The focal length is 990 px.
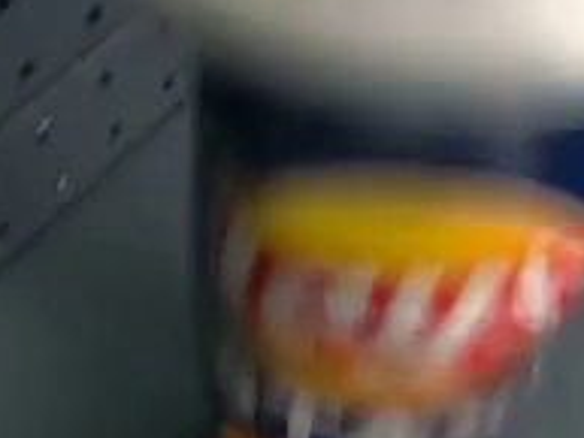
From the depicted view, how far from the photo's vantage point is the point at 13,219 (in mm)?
294

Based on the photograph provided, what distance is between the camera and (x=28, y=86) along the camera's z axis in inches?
10.75

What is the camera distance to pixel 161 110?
0.323 metres

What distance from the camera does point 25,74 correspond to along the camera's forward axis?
0.890 feet

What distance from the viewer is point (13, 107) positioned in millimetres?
273

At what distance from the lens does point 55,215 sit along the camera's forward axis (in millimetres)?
308

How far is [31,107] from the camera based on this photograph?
0.912ft

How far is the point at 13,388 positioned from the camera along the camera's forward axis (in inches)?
10.88

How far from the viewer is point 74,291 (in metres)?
0.294
